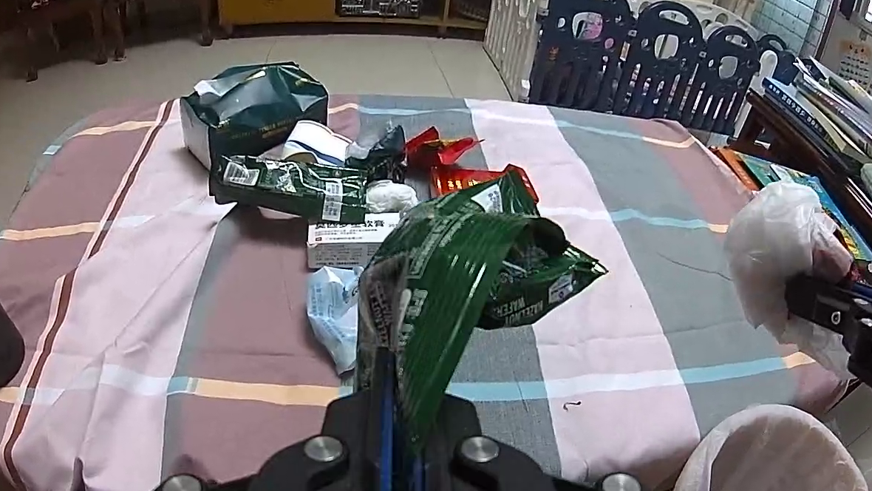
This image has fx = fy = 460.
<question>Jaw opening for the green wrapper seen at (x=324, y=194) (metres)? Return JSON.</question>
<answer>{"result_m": 0.046}</answer>
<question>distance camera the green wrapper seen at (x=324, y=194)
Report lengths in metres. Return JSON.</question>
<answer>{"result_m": 0.393}</answer>
